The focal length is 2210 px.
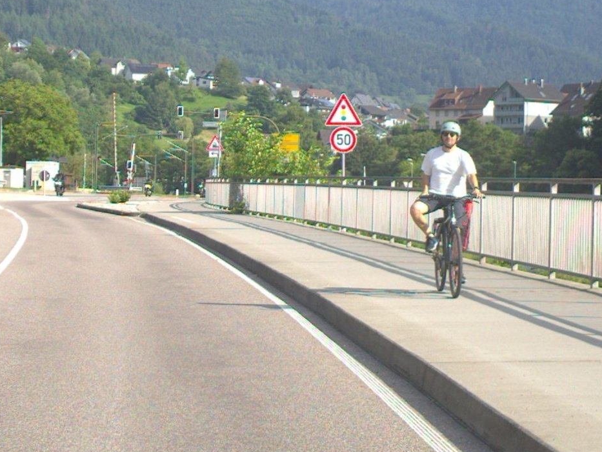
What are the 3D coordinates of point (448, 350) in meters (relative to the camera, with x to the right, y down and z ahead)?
(1.07, 0.90, 16.12)

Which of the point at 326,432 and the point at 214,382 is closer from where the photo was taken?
the point at 326,432

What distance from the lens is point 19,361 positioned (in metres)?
17.2

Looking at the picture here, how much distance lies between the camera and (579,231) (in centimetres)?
2598

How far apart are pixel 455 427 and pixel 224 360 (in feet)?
16.0

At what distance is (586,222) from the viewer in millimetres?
25552

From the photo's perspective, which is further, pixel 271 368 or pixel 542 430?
pixel 271 368

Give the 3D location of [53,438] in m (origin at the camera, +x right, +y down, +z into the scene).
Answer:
(-1.40, 1.19, 12.44)

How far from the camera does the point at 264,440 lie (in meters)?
12.4

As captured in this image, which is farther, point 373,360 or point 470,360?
point 373,360

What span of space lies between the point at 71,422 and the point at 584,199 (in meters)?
13.4

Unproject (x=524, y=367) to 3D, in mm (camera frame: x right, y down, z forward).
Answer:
(1487, 935, 14864)

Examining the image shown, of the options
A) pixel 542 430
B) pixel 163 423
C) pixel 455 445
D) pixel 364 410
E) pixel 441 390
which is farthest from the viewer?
pixel 441 390

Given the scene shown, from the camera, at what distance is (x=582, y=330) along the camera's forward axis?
1814 cm

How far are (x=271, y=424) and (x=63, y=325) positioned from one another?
7.93 m

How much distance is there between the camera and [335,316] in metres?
22.7

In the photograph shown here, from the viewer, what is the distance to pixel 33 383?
50.9 ft

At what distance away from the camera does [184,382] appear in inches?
619

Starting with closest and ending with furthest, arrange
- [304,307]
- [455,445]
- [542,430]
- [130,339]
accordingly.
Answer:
1. [542,430]
2. [455,445]
3. [130,339]
4. [304,307]

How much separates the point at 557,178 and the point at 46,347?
10165mm

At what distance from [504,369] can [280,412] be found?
1799mm

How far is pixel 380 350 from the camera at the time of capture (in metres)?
18.8

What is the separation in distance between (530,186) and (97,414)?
1575cm
